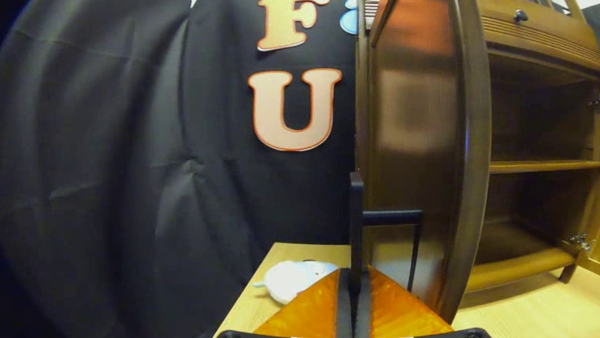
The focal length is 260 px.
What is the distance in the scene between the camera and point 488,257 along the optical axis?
44.4 cm

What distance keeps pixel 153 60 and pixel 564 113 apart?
1289 mm

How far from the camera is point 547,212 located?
433mm

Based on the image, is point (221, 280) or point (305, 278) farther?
point (221, 280)

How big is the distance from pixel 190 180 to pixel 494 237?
102.7cm

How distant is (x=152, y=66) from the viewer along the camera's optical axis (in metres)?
0.699

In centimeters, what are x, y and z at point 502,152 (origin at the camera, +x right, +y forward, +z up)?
(62.4, 59.6, 5.0)

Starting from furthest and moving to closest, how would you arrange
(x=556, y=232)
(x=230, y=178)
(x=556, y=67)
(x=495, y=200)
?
(x=230, y=178), (x=495, y=200), (x=556, y=232), (x=556, y=67)

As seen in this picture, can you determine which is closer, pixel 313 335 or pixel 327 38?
pixel 313 335

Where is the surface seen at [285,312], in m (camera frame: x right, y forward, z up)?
(-0.010, 0.092, -0.069)

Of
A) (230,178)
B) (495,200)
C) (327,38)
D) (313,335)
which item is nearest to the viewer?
(313,335)

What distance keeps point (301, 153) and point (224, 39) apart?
0.633m

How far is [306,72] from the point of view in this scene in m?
0.839

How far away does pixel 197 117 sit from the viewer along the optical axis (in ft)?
2.930

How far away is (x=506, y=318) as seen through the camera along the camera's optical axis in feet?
1.007

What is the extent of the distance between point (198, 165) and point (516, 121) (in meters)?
1.138

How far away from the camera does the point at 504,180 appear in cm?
60.4

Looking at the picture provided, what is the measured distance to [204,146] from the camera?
3.009 ft

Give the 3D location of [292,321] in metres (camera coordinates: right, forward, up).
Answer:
(-0.007, 0.084, -0.069)

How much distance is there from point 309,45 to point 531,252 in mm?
1032

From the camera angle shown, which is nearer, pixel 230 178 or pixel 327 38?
pixel 327 38

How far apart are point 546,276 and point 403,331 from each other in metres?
0.731

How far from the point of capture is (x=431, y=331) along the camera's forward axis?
6.5cm
